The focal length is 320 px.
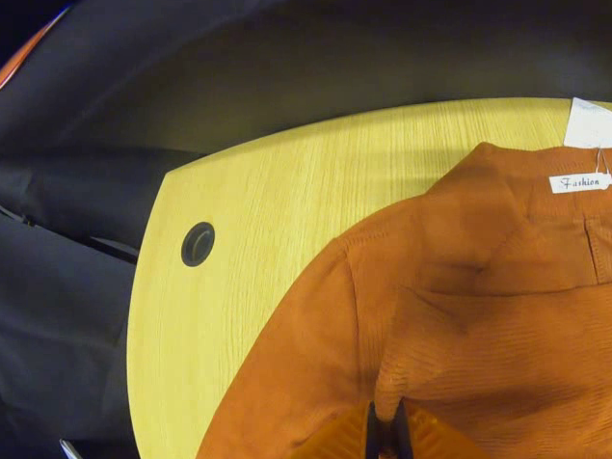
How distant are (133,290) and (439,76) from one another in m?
0.486

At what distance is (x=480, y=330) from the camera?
0.150m

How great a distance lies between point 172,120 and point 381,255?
26.9 cm

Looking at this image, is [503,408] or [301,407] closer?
[503,408]

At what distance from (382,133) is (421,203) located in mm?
118

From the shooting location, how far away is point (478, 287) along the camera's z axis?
17.4cm

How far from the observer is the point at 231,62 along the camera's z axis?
0.684 feet

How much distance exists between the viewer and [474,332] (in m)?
0.151

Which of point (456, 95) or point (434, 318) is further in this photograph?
point (456, 95)

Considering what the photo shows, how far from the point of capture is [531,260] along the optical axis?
0.163m

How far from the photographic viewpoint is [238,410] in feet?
0.737

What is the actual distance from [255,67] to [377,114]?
14.6 cm

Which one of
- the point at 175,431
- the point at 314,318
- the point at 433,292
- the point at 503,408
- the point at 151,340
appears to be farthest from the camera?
the point at 151,340

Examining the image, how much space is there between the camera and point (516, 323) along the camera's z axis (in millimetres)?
142

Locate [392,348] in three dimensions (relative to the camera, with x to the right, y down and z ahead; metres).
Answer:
(0.050, 0.080, 0.166)

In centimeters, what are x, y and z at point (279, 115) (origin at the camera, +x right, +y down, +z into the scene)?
(-3.5, -14.0, 31.6)

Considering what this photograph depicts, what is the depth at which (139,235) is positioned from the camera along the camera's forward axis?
55.8 centimetres

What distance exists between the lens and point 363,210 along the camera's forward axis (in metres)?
0.261

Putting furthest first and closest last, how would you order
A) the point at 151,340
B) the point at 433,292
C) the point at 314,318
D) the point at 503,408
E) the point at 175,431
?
the point at 151,340, the point at 175,431, the point at 314,318, the point at 433,292, the point at 503,408

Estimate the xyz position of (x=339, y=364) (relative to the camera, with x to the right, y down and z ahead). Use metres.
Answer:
(0.020, 0.107, 0.199)

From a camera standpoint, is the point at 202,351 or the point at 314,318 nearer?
the point at 314,318

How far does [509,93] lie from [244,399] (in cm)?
40.9

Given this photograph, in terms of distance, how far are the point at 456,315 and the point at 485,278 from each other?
0.125ft
